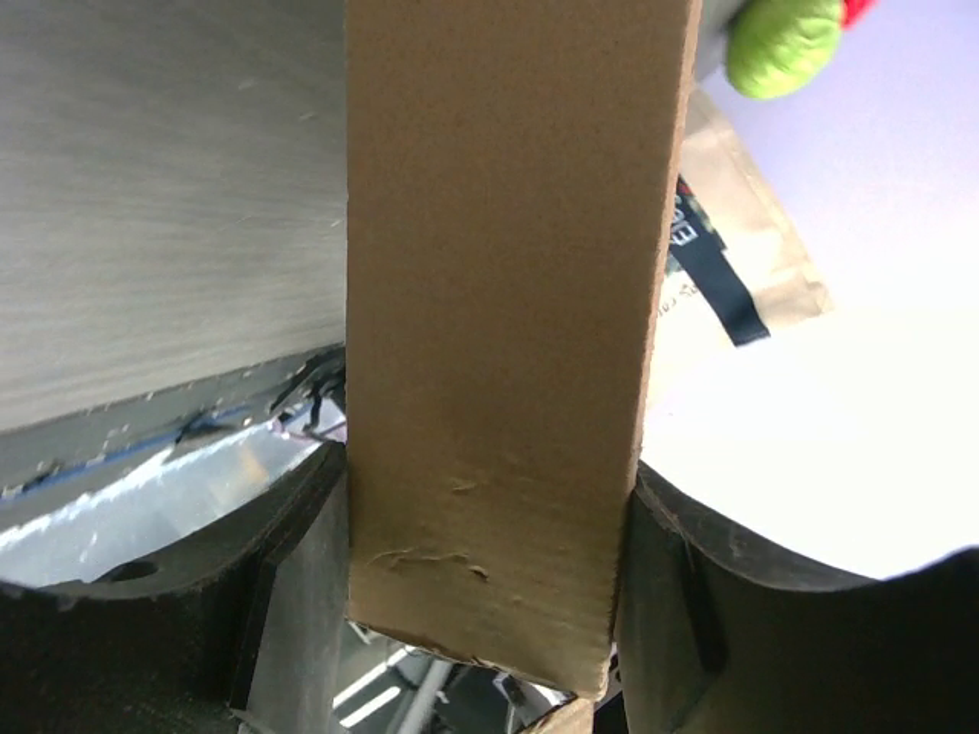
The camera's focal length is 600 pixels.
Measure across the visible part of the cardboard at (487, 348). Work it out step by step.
Real size ≈ 5.7 cm
Edges: (348, 348), (649, 348)
Apparent size = 649 − 348 = 301 px
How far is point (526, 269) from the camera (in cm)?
10.6
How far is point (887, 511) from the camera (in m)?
0.784
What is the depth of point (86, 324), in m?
0.213
